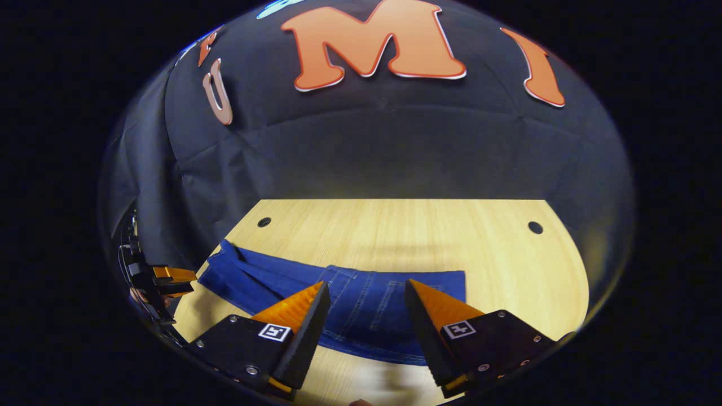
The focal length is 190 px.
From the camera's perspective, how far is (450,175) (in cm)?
45.0

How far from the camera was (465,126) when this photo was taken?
33.4 cm

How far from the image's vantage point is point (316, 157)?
501 mm

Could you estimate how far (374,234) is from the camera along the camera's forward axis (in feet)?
1.50

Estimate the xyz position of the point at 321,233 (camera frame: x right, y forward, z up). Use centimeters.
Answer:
(-11.3, 49.0, -8.2)

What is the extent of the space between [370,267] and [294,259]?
192mm

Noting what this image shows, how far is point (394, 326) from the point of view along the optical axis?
9.03 inches

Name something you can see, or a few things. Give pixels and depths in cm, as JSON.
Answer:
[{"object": "jeans", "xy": [361, 304], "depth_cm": 27.8}, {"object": "worktop", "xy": [451, 237], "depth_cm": 40.2}, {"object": "waist", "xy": [395, 293], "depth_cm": 28.9}]

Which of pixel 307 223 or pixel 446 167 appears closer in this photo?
pixel 446 167

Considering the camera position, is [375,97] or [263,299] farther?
[375,97]

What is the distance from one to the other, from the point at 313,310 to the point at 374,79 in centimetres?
44.5

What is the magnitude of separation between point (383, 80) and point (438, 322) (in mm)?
445

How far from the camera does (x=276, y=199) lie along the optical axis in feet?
2.33

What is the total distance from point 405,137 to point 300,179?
376 mm

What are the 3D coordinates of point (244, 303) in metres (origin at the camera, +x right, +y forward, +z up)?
(-0.257, 0.282, -0.236)

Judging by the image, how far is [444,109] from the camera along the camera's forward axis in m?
0.32

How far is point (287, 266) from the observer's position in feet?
1.27

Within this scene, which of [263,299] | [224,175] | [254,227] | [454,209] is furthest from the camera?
[224,175]
